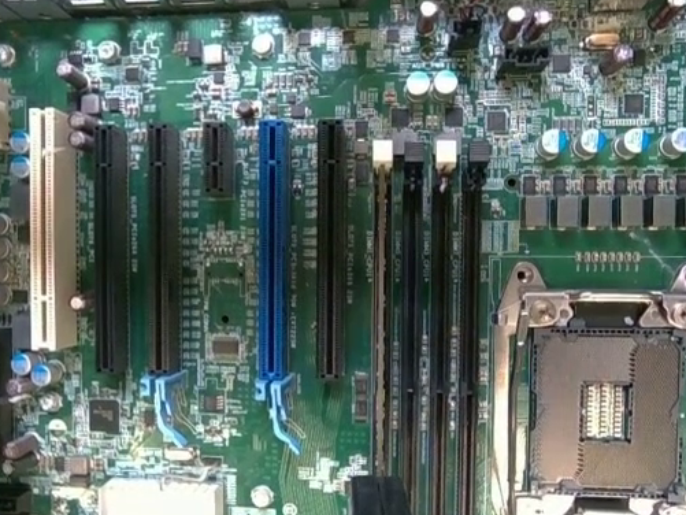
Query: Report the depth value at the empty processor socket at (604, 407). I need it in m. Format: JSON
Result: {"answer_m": 0.186}
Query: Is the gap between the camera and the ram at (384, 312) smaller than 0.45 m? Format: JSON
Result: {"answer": true}
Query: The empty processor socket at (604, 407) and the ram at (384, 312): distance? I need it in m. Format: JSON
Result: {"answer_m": 0.084}
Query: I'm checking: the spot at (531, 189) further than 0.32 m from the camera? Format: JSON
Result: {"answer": false}
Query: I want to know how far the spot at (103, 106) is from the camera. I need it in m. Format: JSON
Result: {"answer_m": 0.204}
